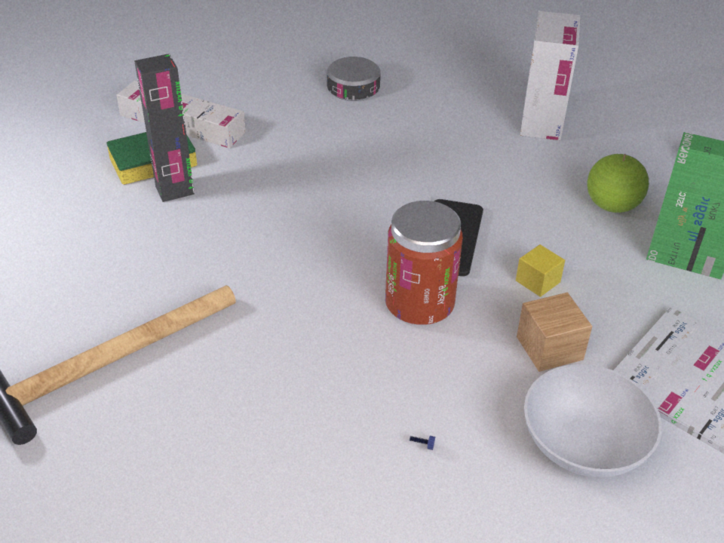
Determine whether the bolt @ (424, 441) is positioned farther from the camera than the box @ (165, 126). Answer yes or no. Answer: No.
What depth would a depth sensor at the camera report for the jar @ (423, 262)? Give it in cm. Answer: 104
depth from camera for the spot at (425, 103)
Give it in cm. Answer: 148
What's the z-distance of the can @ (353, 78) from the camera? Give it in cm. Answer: 146
